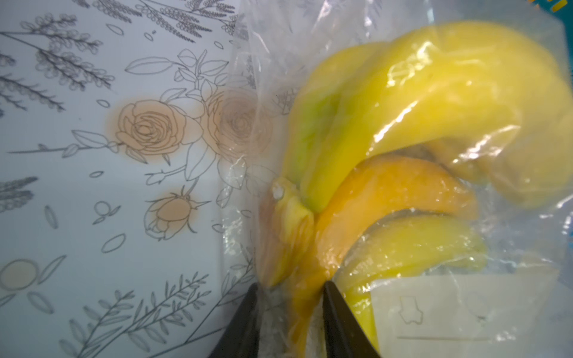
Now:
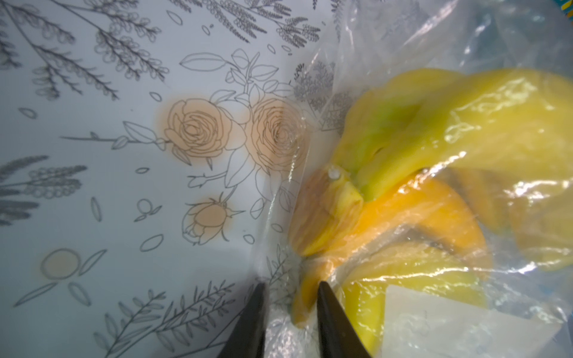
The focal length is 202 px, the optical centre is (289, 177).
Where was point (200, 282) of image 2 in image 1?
[170, 276]
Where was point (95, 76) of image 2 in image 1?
[38, 92]
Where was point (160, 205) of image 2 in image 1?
[118, 205]
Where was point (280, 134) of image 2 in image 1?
[238, 123]
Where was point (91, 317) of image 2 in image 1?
[55, 324]
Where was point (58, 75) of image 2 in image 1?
[1, 95]
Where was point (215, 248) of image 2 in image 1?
[183, 241]
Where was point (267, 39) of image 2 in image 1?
[213, 37]
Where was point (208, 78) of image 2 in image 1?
[156, 80]
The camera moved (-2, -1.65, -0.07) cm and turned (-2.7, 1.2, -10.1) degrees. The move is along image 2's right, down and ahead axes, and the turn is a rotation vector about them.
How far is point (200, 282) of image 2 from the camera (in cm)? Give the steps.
In image 1: (170, 276)
Lens distortion: small, but non-square pixels can throw off triangulation
Depth by eye ≈ 8.7 cm
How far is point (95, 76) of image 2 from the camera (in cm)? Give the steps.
In image 1: (38, 92)
Lens distortion: small, but non-square pixels can throw off triangulation
Depth by eye ≈ 7.8 cm
